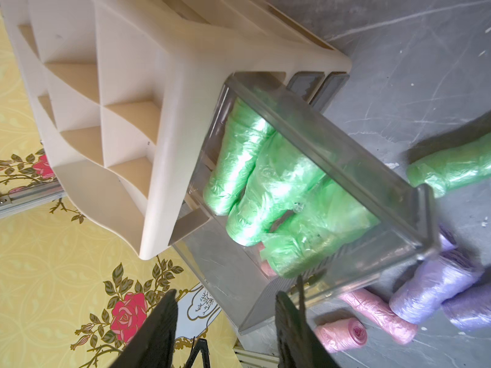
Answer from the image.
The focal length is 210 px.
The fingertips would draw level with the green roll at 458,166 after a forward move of 4.8 inches.
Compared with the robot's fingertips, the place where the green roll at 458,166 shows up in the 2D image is higher.
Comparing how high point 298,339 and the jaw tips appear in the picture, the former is lower.
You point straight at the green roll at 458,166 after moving 8.8 inches right and 0.6 inches up.
